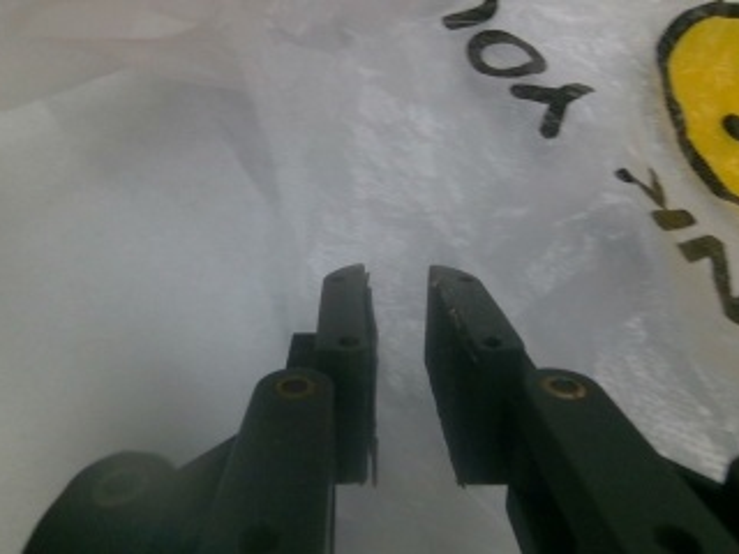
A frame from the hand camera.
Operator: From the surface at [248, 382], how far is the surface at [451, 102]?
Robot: 10.8 centimeters.
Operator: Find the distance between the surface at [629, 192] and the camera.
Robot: 14.5 centimeters.
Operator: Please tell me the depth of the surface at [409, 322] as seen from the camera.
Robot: 11.8 centimeters.
